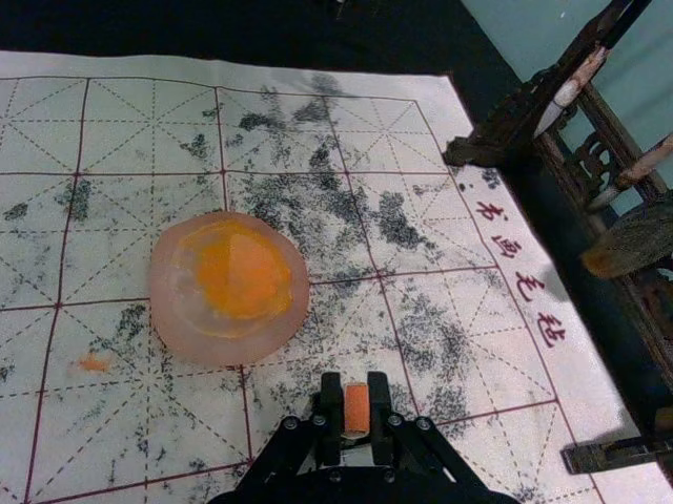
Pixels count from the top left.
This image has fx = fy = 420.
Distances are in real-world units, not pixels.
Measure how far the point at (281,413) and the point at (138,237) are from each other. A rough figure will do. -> 14 cm.
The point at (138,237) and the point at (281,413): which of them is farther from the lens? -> The point at (138,237).
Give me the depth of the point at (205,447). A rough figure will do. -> 21 cm.
